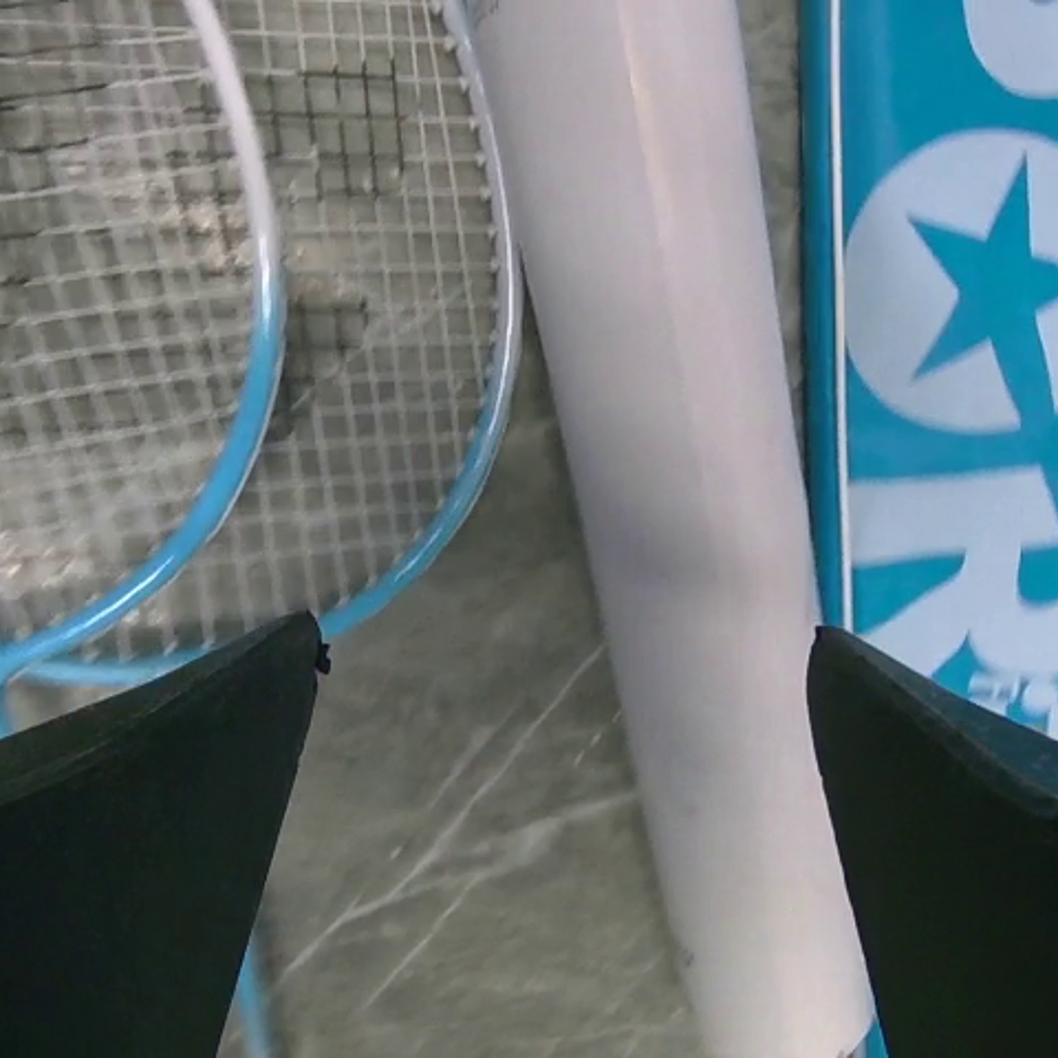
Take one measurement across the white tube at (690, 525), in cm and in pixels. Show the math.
Actual size ≈ 6.2 cm
Opposite edges: (585, 540), (808, 509)
Apparent size = √((808 - 585)² + (540 - 509)²) = 225 px
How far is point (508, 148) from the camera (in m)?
0.211
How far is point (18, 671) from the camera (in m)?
0.212
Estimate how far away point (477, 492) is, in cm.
25.1
